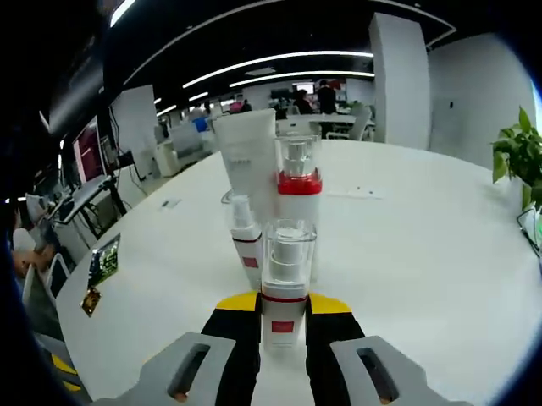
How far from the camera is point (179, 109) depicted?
3928mm

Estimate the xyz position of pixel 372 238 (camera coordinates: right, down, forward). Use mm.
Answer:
(141, 42, 254)

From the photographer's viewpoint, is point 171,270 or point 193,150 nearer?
point 171,270

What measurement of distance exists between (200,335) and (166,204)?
1.608ft

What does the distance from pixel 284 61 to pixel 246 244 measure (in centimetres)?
532.4

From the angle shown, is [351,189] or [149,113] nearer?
[351,189]

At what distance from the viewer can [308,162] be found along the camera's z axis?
5.44 inches

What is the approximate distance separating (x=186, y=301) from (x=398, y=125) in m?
2.761

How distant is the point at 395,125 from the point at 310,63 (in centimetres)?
329.4

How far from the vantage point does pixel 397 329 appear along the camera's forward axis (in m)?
0.131

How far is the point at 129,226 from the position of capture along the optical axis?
0.361 meters

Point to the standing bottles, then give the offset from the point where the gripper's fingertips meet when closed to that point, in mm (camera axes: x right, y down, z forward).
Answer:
(289, 203), offset (-5, -62, 19)

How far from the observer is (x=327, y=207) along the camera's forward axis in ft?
1.115

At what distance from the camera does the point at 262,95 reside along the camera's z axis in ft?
13.877

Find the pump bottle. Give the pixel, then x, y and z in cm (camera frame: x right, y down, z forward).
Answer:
(285, 283), at (0.2, 3.7, 8.8)

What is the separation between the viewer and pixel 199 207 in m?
0.394

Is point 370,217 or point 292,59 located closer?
point 370,217

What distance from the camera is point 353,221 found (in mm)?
295

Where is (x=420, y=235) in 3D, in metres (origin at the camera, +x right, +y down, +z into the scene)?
(0.237, 0.040, 0.239)
